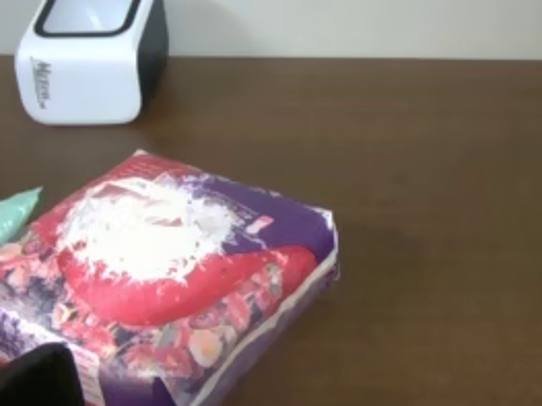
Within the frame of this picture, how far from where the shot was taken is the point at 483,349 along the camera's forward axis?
31.2 centimetres

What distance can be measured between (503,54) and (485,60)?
19mm

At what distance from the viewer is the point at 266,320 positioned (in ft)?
0.993

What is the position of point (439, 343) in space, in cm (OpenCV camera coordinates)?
(8.2, 6.8, 32.0)

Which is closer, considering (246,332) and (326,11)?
(246,332)

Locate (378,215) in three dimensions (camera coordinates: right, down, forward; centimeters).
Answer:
(6.6, 0.8, 41.1)

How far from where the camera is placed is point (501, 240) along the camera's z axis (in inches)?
14.83

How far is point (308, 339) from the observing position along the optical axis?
33.4 cm

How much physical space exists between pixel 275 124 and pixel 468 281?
224 mm

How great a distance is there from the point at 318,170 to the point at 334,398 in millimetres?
192

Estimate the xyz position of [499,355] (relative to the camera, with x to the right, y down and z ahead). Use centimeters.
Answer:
(10.7, 7.2, 30.7)

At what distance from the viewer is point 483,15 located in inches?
22.60

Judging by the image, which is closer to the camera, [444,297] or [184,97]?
[444,297]

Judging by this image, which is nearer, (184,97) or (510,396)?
(510,396)

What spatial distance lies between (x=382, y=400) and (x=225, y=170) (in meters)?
0.222

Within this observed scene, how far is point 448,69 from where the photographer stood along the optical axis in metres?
0.580

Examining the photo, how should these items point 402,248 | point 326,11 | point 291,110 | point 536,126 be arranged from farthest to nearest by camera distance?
point 326,11
point 291,110
point 536,126
point 402,248

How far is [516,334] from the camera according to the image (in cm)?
31.6

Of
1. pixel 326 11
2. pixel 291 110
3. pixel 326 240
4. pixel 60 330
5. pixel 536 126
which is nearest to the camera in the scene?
pixel 60 330

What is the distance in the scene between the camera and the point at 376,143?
1.586 feet

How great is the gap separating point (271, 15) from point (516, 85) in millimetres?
234

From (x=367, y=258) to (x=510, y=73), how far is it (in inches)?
11.05

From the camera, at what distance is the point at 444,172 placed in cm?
44.2
